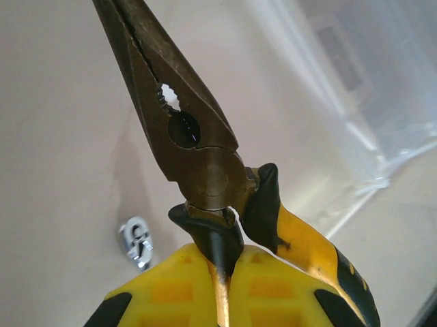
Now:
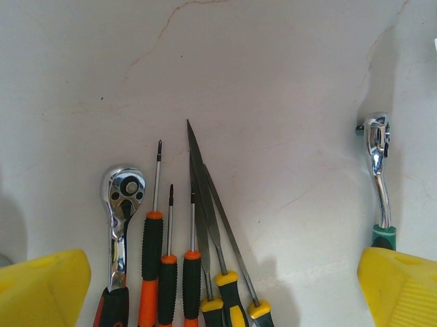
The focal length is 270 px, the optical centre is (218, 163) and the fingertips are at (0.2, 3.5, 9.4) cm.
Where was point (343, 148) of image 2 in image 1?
[113, 252]
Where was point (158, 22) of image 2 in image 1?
out of view
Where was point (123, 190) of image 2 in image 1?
out of view
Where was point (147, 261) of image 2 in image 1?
out of view
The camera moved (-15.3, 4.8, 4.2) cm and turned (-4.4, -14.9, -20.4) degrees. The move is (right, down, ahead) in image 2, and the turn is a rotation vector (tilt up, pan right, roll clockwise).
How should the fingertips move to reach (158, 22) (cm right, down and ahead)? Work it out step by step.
In image 1: out of view, so can't triangulate
Estimated depth ≈ 18.9 cm
Right of the camera ≈ -4.3 cm
Down from the camera ≈ -10.0 cm
From the fingertips = (right, down, depth) − fingertips = (-4.3, -10.0, 18.9) − (0.2, 3.5, 9.4) = (-4.5, -13.5, 9.5) cm
Between the fingers? no
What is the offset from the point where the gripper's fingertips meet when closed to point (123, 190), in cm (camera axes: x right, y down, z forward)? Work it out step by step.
In image 1: out of view, so can't triangulate
Estimated depth ≈ 16.9 cm
Right of the camera = (x − centre x) × depth / focal length = (123 − 218) × 16.9 / 270 = -5.9 cm
Down from the camera = (y − centre y) × depth / focal length = (190 − 163) × 16.9 / 270 = 1.7 cm
From the fingertips = (right, down, depth) − fingertips = (-5.9, 1.7, 16.9) − (0.2, 3.5, 9.4) = (-6.1, -1.8, 7.5) cm
Between the fingers? no
